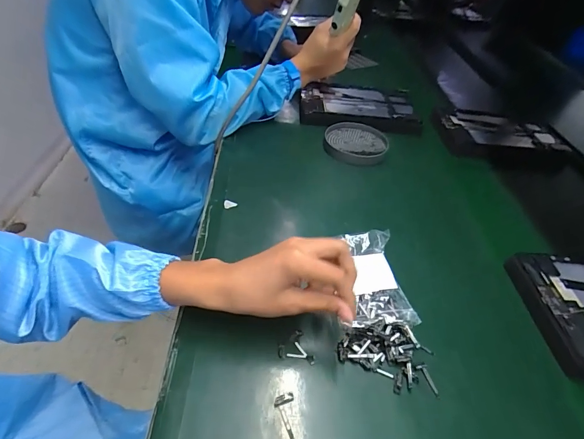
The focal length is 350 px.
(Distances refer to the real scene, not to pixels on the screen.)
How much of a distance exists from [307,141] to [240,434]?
1.629 feet

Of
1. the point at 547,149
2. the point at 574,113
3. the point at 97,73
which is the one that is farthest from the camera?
the point at 574,113

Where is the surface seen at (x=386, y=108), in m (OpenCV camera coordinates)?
(0.198, -0.233, 0.738)

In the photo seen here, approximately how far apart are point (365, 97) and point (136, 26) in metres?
0.47

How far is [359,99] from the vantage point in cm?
76.4

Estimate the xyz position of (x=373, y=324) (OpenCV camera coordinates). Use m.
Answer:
(0.084, 0.108, 0.362)

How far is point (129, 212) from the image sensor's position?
0.77 m

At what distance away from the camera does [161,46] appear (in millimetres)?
555

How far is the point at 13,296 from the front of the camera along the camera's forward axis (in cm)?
31.1

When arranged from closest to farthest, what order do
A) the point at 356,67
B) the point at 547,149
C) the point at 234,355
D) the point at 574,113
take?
the point at 234,355, the point at 547,149, the point at 356,67, the point at 574,113

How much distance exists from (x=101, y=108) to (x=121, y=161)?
10.6cm

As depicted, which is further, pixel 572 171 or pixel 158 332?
pixel 158 332

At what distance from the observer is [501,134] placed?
2.424 feet

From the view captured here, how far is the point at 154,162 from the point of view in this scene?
2.386 feet

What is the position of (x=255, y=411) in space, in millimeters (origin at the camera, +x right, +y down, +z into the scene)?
(-32, 166, 306)

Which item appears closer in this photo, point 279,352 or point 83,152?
point 279,352

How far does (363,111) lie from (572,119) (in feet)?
3.84

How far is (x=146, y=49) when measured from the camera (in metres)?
0.54

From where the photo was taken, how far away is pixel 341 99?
29.91 inches

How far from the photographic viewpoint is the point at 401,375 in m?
0.34

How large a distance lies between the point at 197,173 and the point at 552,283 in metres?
0.64

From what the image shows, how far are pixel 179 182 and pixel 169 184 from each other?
0.02 metres
